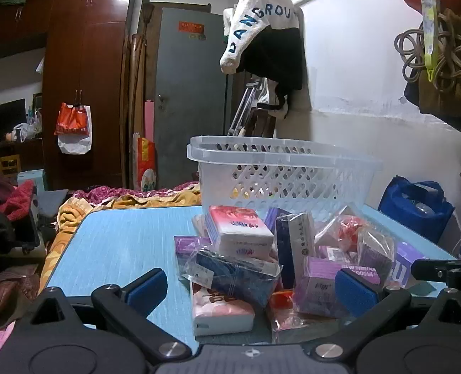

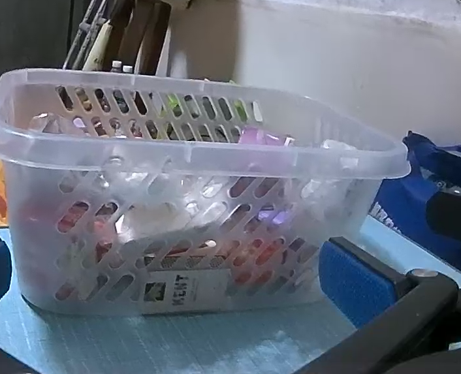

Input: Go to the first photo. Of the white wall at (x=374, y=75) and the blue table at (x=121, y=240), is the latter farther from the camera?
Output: no
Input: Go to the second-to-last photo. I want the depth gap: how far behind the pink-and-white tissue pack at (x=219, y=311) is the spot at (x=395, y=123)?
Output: Roughly 0.646 metres farther from the camera.
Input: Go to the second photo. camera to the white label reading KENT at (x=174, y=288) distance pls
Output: Roughly 0.316 metres from the viewpoint.
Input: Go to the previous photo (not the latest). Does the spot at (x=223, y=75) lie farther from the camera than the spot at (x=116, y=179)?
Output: yes
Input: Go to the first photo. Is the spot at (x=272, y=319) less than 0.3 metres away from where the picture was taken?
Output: yes
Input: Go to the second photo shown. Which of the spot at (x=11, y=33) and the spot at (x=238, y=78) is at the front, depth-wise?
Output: Closer: the spot at (x=238, y=78)
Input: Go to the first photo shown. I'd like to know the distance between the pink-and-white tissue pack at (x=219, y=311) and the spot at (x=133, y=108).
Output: My estimate is 2.618 metres.
